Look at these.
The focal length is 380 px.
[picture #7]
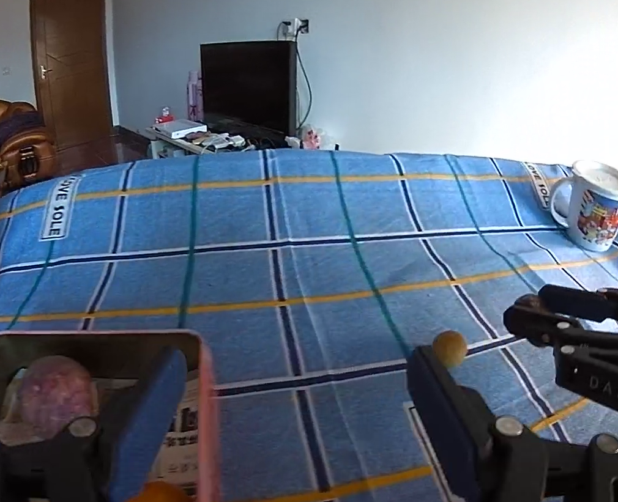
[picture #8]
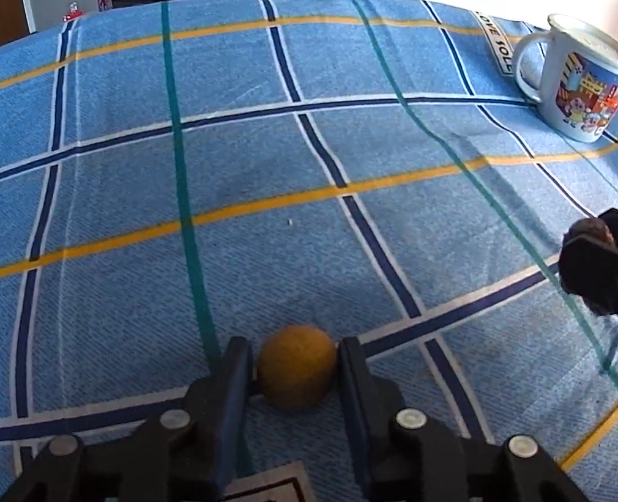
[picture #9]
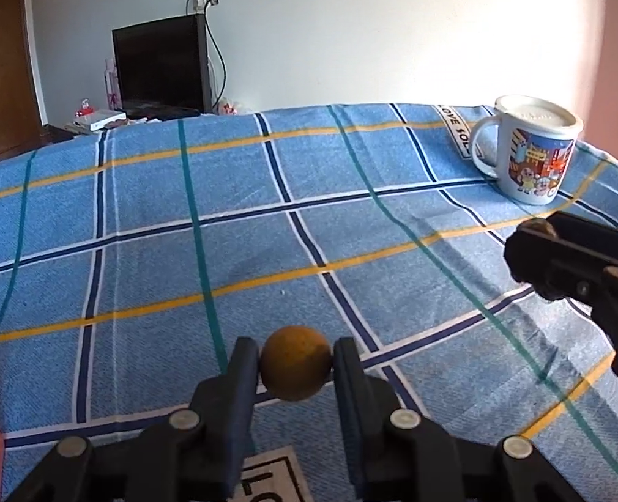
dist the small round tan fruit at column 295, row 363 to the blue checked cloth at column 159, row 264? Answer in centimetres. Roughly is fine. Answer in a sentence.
My estimate is 17 centimetres.
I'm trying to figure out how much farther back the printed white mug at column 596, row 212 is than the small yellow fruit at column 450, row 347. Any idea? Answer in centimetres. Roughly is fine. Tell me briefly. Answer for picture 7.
Just about 13 centimetres.
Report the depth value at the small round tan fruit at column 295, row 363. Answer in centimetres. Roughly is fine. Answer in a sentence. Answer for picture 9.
I'd estimate 12 centimetres.
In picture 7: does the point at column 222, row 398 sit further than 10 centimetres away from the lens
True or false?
True.
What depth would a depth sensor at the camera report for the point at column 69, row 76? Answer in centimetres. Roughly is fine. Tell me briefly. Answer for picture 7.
317 centimetres or so.
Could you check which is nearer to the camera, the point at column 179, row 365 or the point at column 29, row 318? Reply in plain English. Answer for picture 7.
The point at column 179, row 365, by the look of it.
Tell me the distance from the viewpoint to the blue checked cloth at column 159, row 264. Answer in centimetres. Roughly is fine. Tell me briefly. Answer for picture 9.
Around 25 centimetres.
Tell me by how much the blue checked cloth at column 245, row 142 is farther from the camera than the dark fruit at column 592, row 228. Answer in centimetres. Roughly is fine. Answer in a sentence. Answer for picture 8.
The blue checked cloth at column 245, row 142 is farther by 10 centimetres.
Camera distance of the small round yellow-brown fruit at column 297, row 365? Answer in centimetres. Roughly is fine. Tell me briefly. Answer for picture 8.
Close to 11 centimetres.
